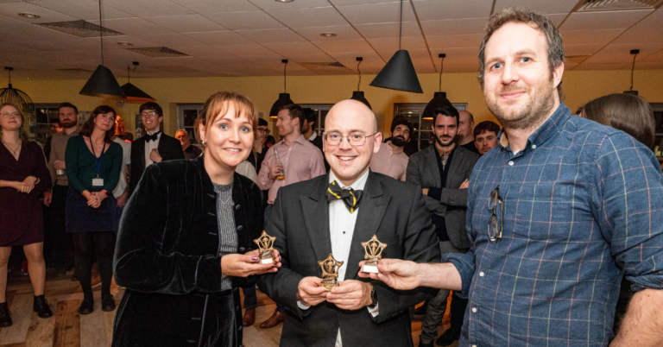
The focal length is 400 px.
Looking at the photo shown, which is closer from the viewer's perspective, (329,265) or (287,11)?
(329,265)

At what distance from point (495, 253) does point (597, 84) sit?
321 inches

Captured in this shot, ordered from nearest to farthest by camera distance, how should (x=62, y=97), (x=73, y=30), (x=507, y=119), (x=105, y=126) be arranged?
(x=507, y=119) → (x=105, y=126) → (x=73, y=30) → (x=62, y=97)

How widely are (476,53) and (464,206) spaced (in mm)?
4194

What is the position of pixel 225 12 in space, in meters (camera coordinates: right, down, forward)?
(-1.20, -1.83, 4.49)

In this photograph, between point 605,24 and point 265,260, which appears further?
point 605,24

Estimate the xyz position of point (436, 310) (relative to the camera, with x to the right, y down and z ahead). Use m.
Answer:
(0.83, 1.08, 3.11)

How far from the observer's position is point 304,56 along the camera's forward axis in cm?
695

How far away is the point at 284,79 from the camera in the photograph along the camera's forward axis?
367 inches

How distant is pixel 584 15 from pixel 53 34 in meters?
6.88

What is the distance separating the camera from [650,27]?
15.4 feet

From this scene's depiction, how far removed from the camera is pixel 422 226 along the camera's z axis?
5.20ft

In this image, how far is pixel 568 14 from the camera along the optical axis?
4.25 meters

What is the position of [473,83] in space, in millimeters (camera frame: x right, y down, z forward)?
(2934, -1864, 8172)

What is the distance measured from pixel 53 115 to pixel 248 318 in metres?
10.2

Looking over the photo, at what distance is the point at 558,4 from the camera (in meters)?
3.93

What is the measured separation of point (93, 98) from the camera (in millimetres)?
10438

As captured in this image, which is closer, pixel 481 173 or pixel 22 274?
pixel 481 173

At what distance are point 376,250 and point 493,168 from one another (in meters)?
0.50

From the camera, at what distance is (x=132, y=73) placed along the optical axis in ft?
30.7

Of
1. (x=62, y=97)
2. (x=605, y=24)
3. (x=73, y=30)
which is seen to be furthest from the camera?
(x=62, y=97)

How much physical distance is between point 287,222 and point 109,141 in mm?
3029

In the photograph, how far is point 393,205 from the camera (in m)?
1.57
